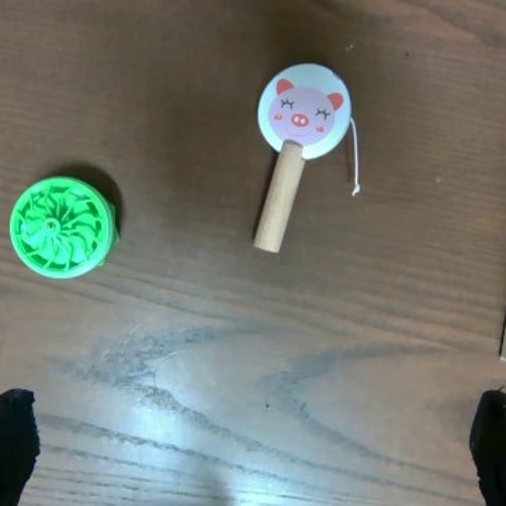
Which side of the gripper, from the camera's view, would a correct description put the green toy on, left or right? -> Left
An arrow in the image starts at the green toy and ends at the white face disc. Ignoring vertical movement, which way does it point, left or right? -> Right
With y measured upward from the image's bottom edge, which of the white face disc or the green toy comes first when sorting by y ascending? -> The green toy
